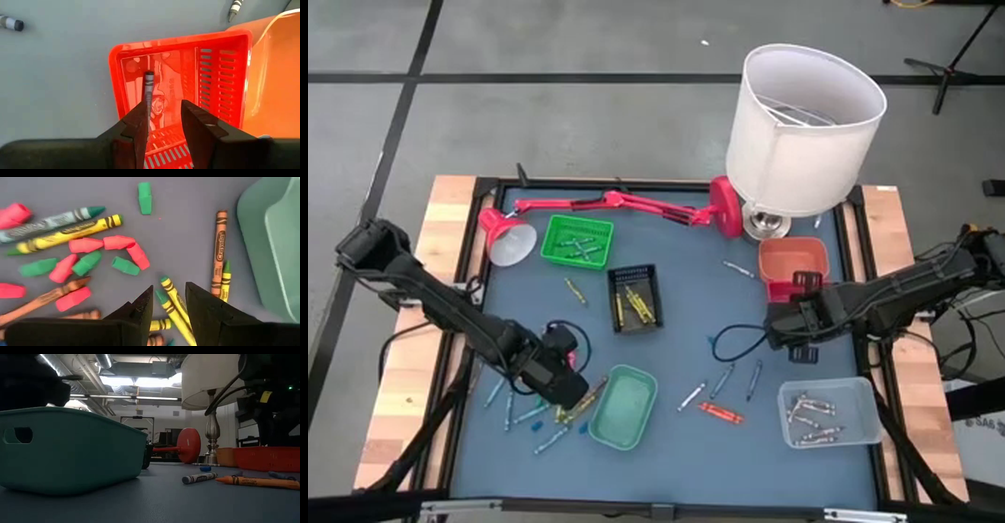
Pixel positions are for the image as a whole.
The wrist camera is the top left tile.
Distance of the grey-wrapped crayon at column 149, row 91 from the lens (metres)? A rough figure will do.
About 0.16 metres.
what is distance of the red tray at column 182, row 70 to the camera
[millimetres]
About 172 millimetres.
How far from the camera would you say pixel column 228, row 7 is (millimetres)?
About 173 millimetres.
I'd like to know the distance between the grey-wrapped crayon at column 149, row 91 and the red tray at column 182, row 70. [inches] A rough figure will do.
About 2 inches.
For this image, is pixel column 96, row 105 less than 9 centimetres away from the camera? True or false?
False.
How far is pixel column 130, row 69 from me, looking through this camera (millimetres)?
About 153 millimetres.
